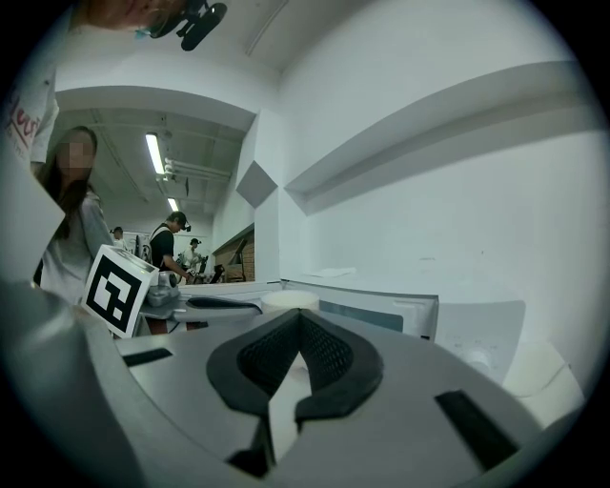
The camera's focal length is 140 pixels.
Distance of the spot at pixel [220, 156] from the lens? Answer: 99 inches
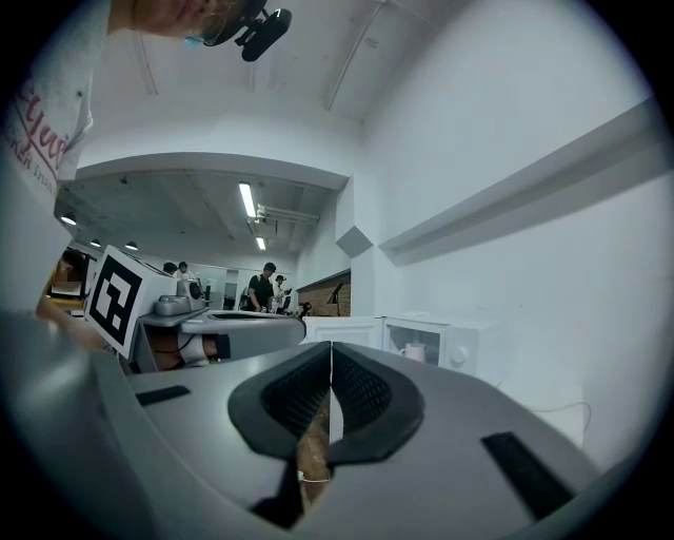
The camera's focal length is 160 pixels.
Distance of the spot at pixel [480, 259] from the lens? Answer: 23 inches
